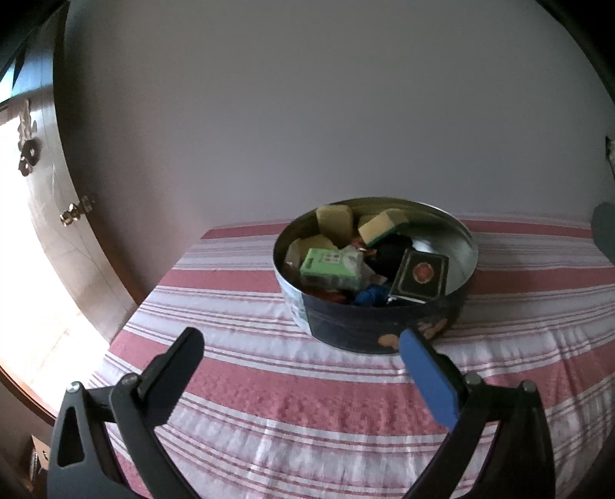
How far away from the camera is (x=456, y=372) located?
0.213 feet

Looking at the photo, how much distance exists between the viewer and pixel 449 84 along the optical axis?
11.61 inches

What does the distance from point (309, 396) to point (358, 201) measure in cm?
32.1

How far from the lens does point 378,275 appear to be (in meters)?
0.305

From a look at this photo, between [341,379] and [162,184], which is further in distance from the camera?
[162,184]

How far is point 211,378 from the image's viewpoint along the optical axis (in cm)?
23.1

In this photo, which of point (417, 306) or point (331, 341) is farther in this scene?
point (331, 341)

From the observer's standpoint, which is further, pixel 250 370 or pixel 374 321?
pixel 250 370

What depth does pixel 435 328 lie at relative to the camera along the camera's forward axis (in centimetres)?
20.7

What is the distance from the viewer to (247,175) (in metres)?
0.513

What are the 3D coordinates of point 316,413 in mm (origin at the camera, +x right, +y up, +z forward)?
(11, -143, 183)

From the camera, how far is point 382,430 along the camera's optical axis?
155 millimetres

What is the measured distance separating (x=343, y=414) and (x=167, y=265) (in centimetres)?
79.1

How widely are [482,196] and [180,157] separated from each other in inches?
29.38

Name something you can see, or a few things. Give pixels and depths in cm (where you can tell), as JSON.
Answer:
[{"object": "red emblem", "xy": [421, 275], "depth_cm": 23.5}, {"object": "round dark metal tin", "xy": [434, 225], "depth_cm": 33.3}, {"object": "brass knob", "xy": [75, 213]}, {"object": "green box", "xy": [331, 267], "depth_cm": 27.2}]

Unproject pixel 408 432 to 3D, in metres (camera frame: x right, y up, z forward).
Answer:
(0.088, -0.149, 0.147)

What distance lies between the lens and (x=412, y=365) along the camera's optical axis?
8.9 centimetres

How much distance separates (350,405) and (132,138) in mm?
796
